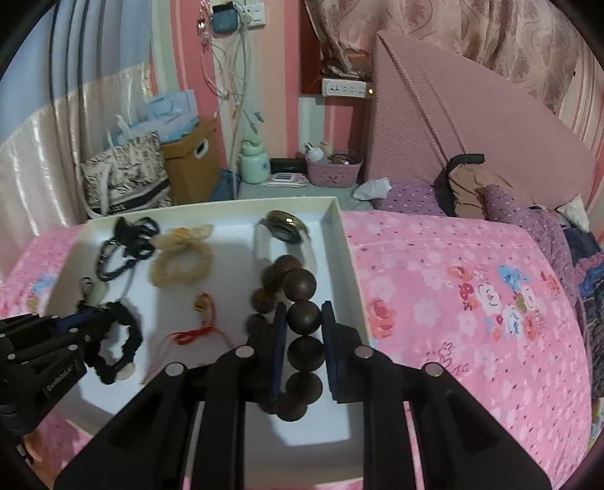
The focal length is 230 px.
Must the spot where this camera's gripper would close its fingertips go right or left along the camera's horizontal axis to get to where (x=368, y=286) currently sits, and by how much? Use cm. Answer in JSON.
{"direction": "right", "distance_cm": 5.6}

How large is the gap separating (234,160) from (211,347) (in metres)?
0.83

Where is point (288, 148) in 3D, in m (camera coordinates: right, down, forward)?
(-0.052, -0.372, 0.821)

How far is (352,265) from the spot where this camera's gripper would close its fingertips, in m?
0.06

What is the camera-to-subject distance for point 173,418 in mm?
44

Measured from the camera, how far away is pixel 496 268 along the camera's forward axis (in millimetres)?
200

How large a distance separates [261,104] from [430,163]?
61.9 cm

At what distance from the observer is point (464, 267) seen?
7.85 inches

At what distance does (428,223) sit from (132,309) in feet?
1.09

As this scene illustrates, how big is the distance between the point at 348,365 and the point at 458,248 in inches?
8.63

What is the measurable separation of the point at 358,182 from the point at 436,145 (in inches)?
12.63

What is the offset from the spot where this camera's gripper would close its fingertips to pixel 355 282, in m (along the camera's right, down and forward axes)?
(0.037, -0.011, 0.035)

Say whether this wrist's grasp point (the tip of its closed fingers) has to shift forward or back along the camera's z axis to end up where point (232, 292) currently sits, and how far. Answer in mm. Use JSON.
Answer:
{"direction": "forward", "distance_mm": 62}

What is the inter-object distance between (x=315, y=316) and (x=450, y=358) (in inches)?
5.12

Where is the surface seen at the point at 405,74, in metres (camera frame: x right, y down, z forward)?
(0.311, -0.521, 0.507)

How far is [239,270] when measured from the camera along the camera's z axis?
0.21 metres

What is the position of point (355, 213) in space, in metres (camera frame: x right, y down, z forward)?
(0.060, -0.039, 0.261)

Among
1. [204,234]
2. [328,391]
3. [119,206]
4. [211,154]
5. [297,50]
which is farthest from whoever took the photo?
[211,154]

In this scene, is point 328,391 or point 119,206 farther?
point 119,206

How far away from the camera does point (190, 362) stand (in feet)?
0.49

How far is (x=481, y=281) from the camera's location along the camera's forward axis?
18.7 centimetres

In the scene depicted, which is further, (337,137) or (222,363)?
(337,137)

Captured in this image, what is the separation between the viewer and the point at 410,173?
28.05 inches

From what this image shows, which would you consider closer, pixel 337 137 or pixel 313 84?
pixel 313 84

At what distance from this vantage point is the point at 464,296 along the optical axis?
177mm

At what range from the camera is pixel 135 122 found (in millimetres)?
640

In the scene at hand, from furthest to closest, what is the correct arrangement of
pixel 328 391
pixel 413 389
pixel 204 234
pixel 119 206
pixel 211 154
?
pixel 211 154 > pixel 119 206 > pixel 204 234 > pixel 328 391 > pixel 413 389
